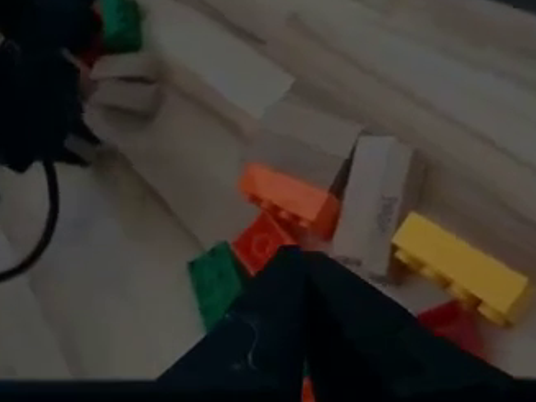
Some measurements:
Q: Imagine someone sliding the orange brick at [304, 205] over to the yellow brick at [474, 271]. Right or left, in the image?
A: right
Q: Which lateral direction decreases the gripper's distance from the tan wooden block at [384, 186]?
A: right
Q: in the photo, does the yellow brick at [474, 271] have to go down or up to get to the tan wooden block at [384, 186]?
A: up
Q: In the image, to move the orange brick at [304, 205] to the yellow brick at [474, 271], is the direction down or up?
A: down
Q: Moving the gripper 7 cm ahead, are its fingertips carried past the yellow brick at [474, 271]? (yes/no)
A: No
